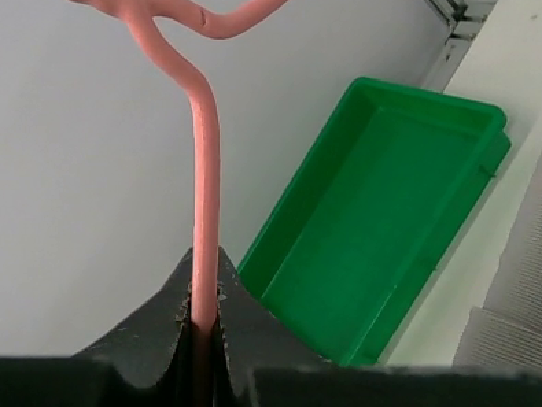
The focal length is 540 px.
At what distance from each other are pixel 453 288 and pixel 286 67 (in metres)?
0.343

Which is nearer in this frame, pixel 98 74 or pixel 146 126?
pixel 98 74

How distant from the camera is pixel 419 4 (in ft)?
2.602

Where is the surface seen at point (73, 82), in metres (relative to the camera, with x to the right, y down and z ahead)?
(-0.222, -0.135, 0.579)

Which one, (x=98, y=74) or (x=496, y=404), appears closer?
(x=496, y=404)

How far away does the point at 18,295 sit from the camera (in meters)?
0.630

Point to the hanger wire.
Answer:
(205, 177)

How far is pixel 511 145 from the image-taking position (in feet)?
2.086

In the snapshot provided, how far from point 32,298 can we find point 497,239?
1.780 ft

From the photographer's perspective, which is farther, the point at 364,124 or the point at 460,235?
the point at 364,124

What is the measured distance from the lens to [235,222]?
76.2 centimetres

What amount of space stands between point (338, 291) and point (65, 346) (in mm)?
365

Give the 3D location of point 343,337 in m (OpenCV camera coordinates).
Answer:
(0.088, 0.166, 0.683)

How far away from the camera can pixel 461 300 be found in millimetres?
602

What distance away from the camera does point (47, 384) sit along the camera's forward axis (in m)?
0.033

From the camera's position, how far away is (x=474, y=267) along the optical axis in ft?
1.993

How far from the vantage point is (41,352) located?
67.3cm

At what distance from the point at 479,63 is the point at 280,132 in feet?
0.889
